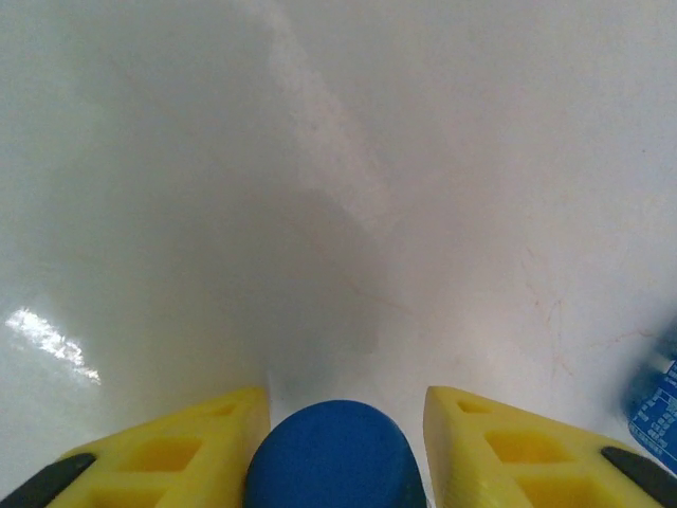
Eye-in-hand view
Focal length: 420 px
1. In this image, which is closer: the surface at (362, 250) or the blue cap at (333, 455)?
blue cap at (333, 455)
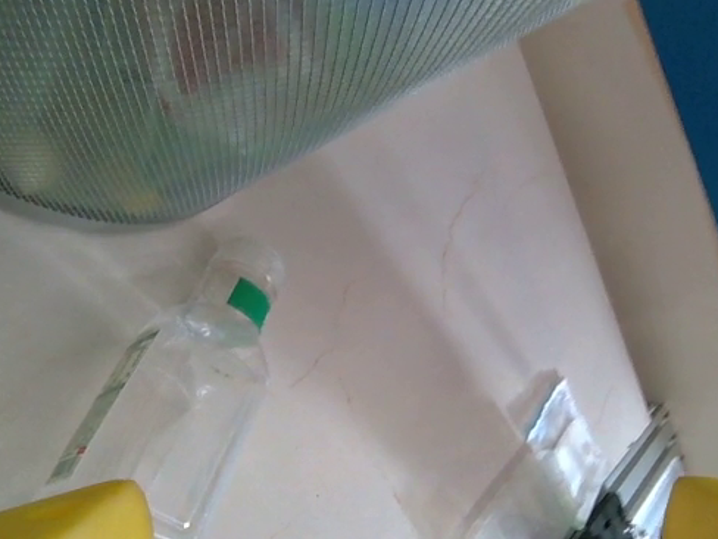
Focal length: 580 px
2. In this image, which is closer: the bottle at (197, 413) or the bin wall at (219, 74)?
bin wall
